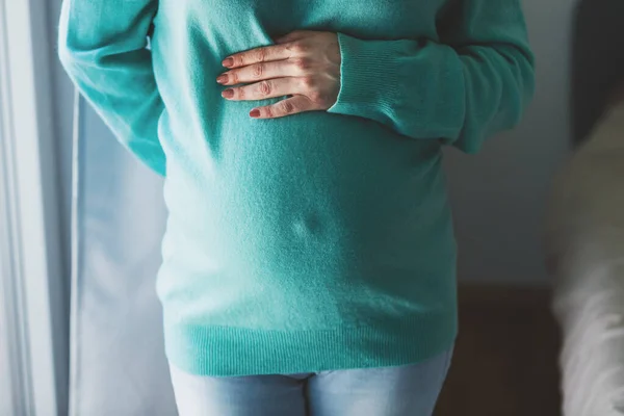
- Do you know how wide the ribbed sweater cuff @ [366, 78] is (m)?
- about 0.10 m
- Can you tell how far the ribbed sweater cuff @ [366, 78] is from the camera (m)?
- about 1.33 m
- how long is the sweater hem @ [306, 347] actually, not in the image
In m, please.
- about 0.38 m
